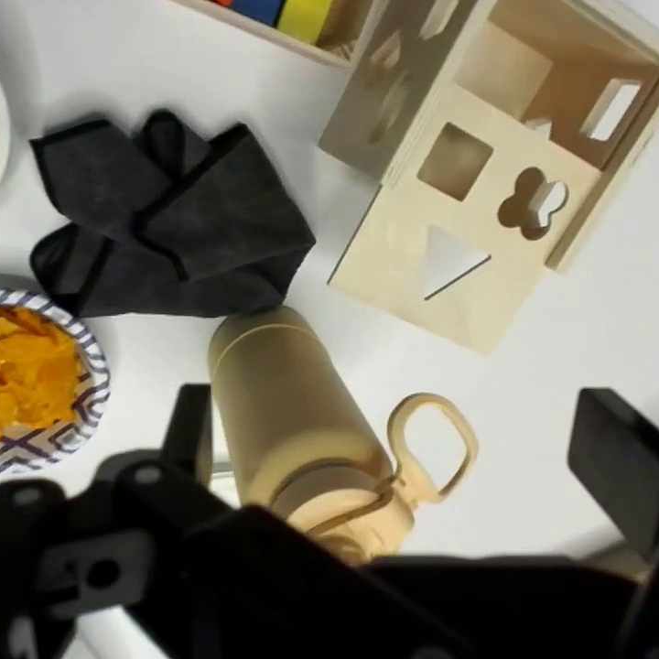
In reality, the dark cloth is 0.17m wide.
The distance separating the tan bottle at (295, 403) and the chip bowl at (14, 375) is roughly 0.24m.
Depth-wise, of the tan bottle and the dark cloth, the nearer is the tan bottle.
